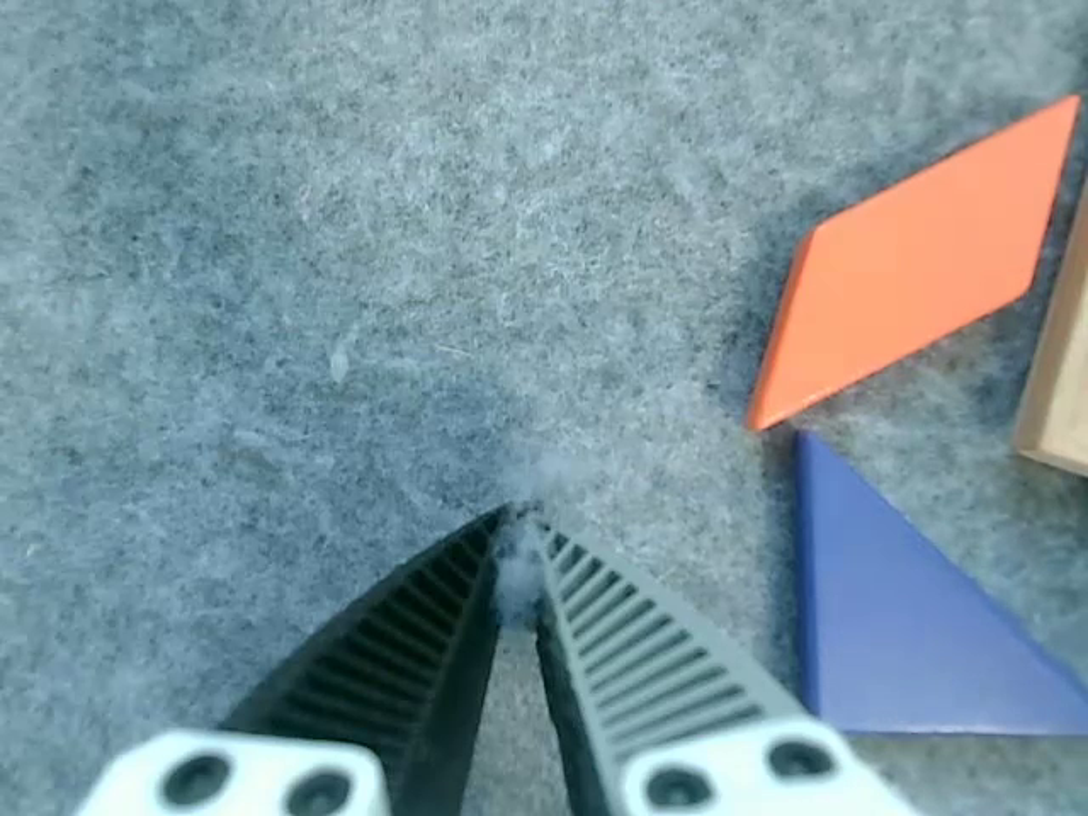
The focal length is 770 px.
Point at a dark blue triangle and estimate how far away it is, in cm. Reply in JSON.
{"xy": [903, 638], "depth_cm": 11.7}
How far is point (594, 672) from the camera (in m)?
0.090
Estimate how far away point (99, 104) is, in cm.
14.3
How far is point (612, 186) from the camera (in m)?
0.135
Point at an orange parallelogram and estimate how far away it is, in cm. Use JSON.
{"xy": [917, 257], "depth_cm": 12.1}
